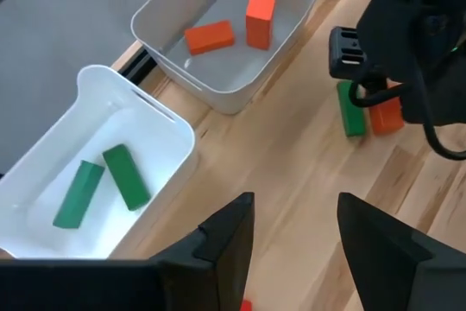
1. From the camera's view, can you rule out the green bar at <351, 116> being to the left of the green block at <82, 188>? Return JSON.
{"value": "yes"}
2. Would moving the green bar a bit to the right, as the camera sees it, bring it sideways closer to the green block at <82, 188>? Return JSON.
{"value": "no"}
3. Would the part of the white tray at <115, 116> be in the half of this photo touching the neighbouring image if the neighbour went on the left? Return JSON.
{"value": "yes"}
